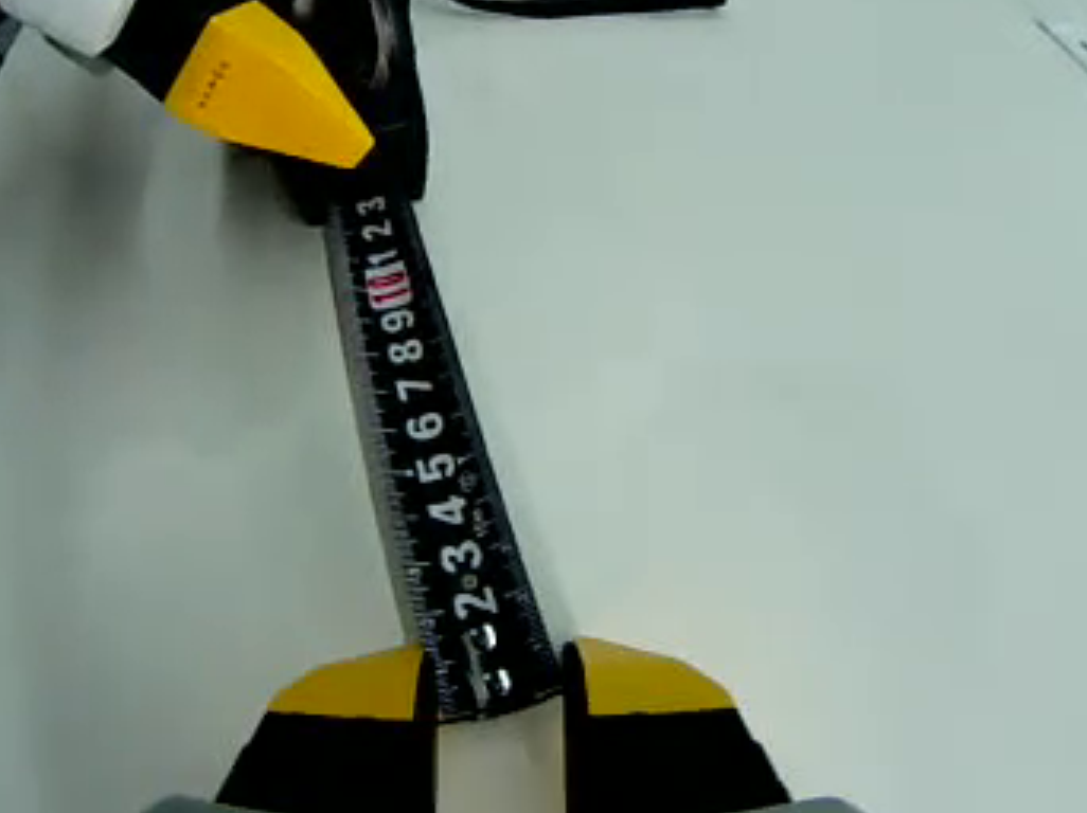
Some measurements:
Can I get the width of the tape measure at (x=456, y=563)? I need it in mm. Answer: 25 millimetres.
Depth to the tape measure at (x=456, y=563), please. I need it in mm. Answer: 121 millimetres.
